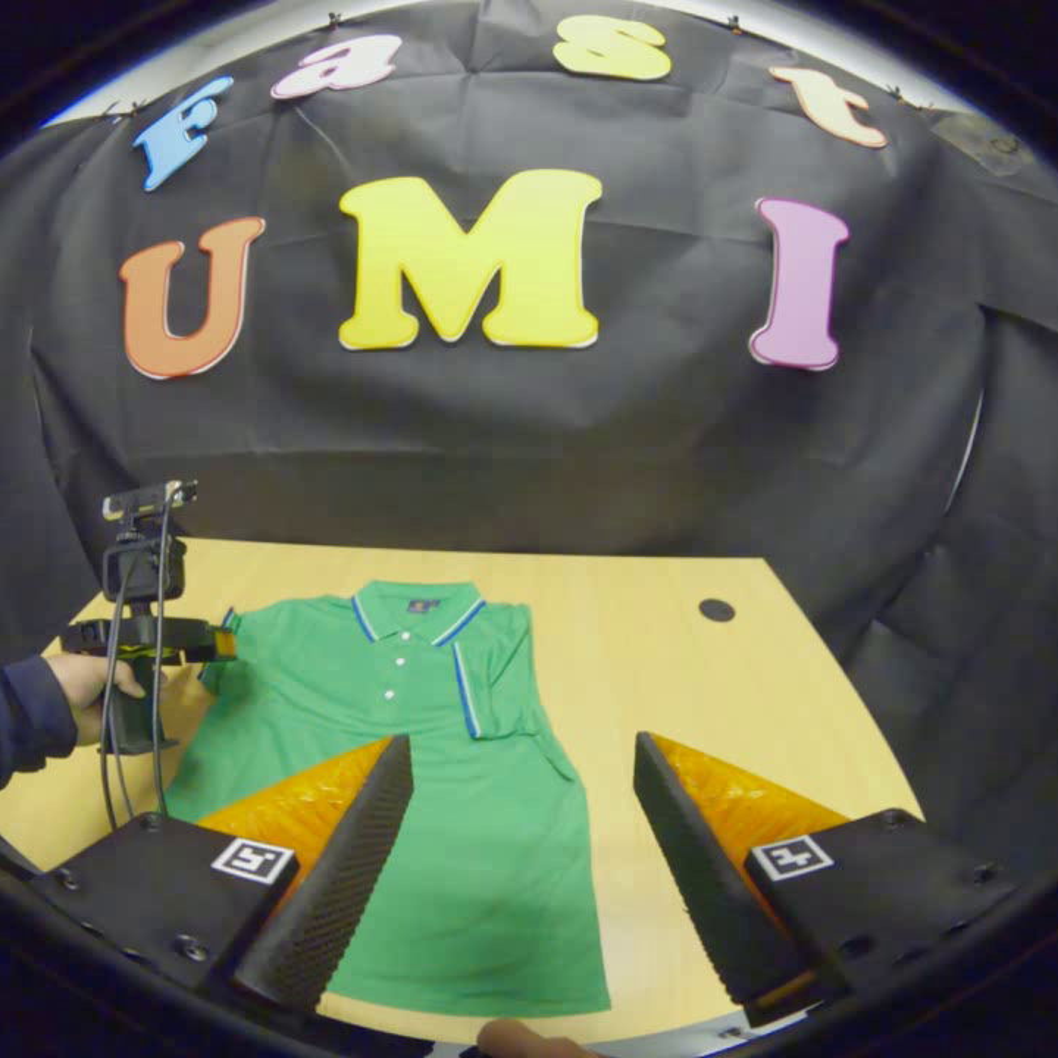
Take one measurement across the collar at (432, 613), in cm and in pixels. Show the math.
True span ≈ 16.1 cm
Opposite edges: (354, 612), (475, 614)
Apparent span = √((475 − 354)² + (614 − 612)²) = 121 px
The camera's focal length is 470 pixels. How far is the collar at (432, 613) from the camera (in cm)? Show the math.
Distance = focal length × true span ÷ apparent span = 470 × 16.1 ÷ 121 = 62.5 cm
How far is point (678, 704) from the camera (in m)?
0.464
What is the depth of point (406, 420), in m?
0.630
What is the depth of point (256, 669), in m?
0.469
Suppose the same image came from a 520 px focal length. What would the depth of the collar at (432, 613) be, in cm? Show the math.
Distance = focal length × true span ÷ apparent span = 520 × 16.1 ÷ 121 = 69.2 cm
